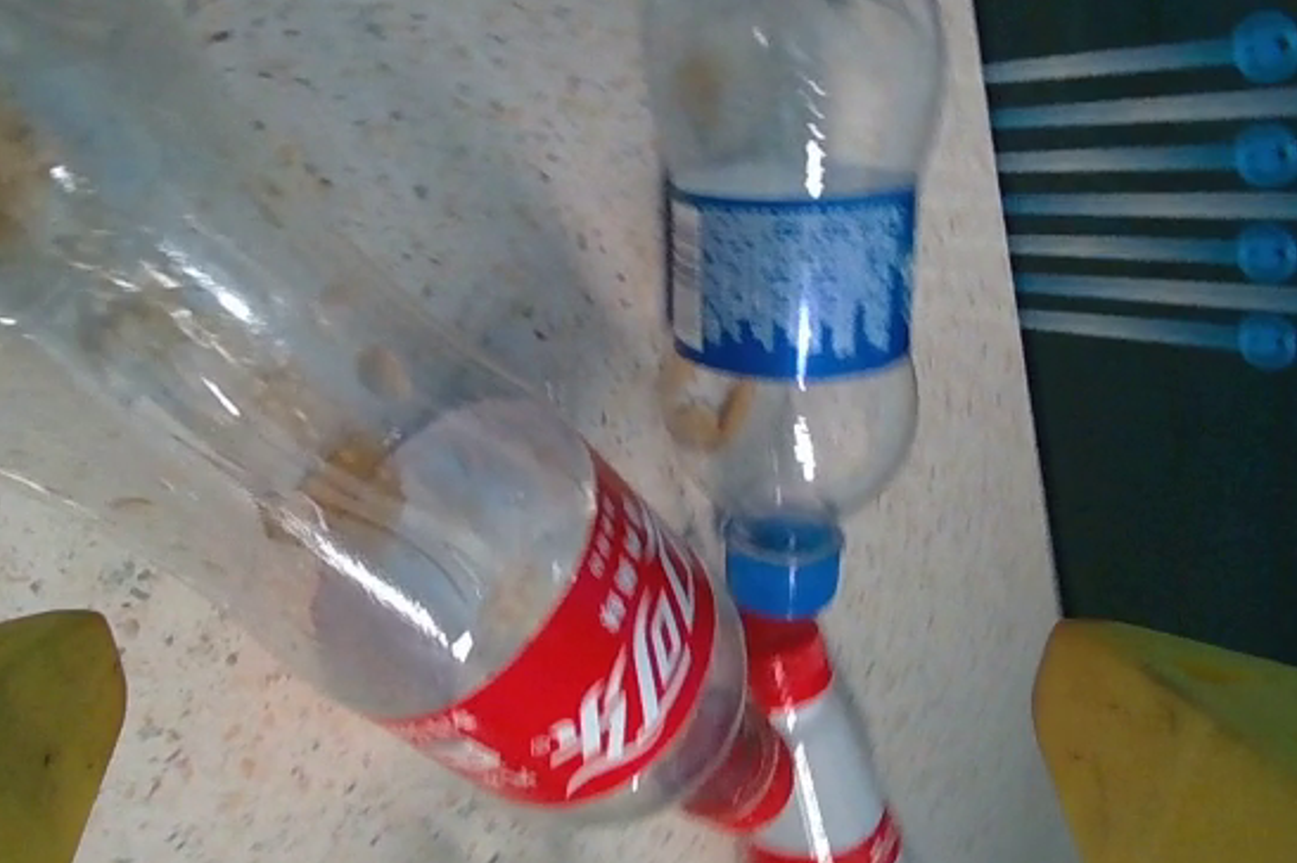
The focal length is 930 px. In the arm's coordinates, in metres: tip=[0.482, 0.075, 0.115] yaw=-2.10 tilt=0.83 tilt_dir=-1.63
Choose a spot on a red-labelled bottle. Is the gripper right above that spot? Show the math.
Red-labelled bottle: pixel (563, 650)
Spot straight below the gripper: (193, 468)
Gap right in the picture ≈ 0.032 m
Gap up in the picture ≈ -0.023 m
Picture right, in the arm's axes = (cos(yaw), sin(yaw)) = (cos(-2.10), sin(-2.10)) = (-0.505, -0.863)
Picture up, in the arm's axes = (-sin(yaw), cos(yaw)) = (0.863, -0.505)
Move = gap right · picture right + gap up · picture up = 0.032 · (-0.505, -0.863) + (-0.023) · (0.863, -0.505) = (-0.036, -0.016) m
Target = tip + move = (0.482, 0.075) + (-0.036, -0.016) = (0.446, 0.059) m
Length of the move = √((-0.036)² + (-0.016)²) = 0.039 m
Lined up (within 0.02 m)? 0.039 ≥ 0.02, so no
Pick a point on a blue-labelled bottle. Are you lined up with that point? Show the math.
Blue-labelled bottle: pixel (795, 271)
Spot straight below the gripper: (193, 468)
Gap right in the picture ≈ 0.111 m
Gap up in the picture ≈ 0.032 m
Picture right, in the arm's axes = (cos(yaw), sin(yaw)) = (cos(-2.10), sin(-2.10)) = (-0.505, -0.863)
Picture up, in the arm's axes = (-sin(yaw), cos(yaw)) = (0.863, -0.505)
Move = gap right · picture right + gap up · picture up = 0.111 · (-0.505, -0.863) + 0.032 · (0.863, -0.505) = (-0.028, -0.112) m
Target = tip + move = (0.482, 0.075) + (-0.028, -0.112) = (0.454, -0.037) m
Length of the move = √((-0.028)² + (-0.112)²) = 0.115 m
Lined up (within 0.02 m)? 0.115 ≥ 0.02, so no
